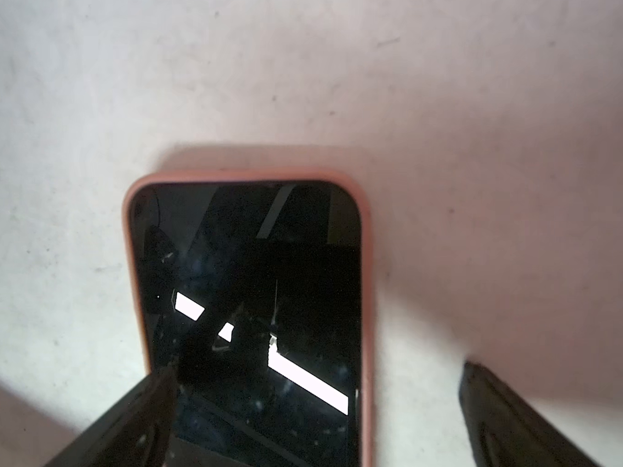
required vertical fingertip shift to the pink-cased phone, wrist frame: up 5.7 centimetres
